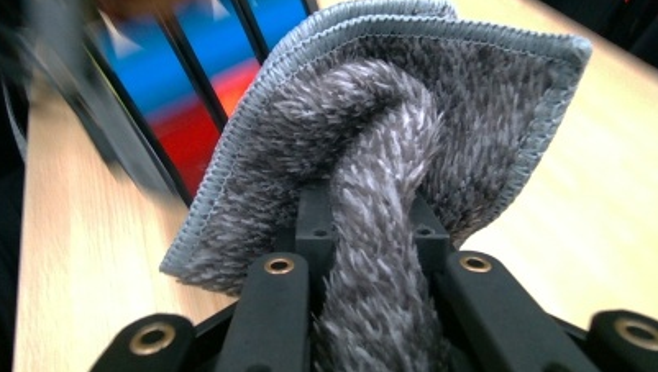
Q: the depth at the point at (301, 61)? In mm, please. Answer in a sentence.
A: From the viewpoint of this photo, the point at (301, 61) is 81 millimetres away.
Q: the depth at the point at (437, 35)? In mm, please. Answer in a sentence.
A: From the viewpoint of this photo, the point at (437, 35) is 77 millimetres away.
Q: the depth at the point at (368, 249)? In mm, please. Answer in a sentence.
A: From the viewpoint of this photo, the point at (368, 249) is 73 millimetres away.
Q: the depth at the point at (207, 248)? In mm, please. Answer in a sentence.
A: From the viewpoint of this photo, the point at (207, 248) is 90 millimetres away.
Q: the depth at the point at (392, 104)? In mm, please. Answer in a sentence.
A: From the viewpoint of this photo, the point at (392, 104) is 82 millimetres away.
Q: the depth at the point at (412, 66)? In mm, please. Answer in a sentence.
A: From the viewpoint of this photo, the point at (412, 66) is 82 millimetres away.
